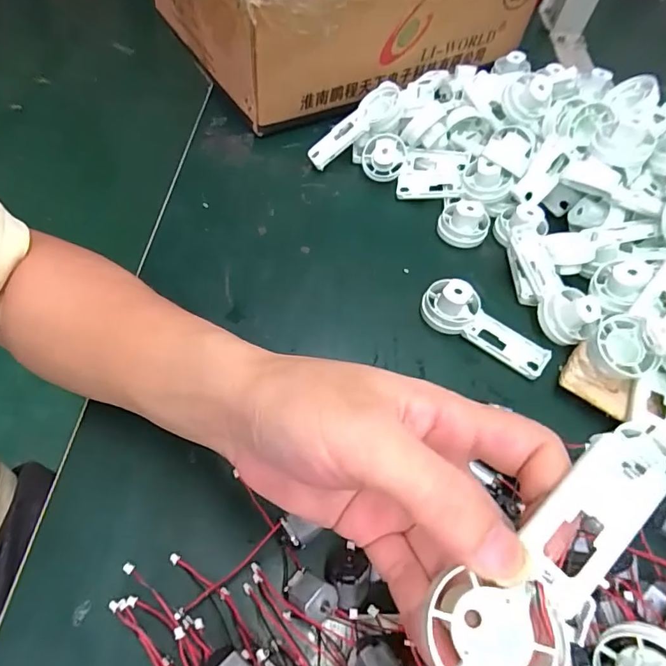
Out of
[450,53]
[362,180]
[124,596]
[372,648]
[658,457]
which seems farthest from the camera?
[450,53]

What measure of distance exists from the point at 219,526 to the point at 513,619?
168 millimetres

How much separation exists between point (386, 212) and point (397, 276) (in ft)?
0.243

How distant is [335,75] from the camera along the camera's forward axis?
1.550 feet

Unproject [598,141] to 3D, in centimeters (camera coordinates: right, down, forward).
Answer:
(19.3, -14.1, 37.0)

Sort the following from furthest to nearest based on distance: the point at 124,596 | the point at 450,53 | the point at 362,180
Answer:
1. the point at 450,53
2. the point at 362,180
3. the point at 124,596

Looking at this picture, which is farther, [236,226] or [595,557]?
[236,226]

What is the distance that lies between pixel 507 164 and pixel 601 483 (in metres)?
0.307

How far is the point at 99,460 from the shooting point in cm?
26.6

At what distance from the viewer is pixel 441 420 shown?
0.581 ft

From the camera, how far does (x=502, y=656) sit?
0.490 feet

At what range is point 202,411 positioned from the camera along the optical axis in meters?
0.198

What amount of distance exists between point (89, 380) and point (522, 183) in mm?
360

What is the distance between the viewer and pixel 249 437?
0.597ft

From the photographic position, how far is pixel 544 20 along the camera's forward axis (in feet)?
2.258

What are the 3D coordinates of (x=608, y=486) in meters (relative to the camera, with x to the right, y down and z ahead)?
(0.087, 0.049, 0.161)

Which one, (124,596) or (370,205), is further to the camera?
(370,205)

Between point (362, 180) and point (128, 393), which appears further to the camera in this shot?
point (362, 180)

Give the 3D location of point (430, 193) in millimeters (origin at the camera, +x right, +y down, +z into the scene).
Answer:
(82, -122, 426)

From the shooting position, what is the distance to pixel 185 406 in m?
0.205

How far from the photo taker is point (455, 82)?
19.13 inches

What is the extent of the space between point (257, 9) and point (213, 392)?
1.075 ft

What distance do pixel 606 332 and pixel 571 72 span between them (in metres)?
0.265
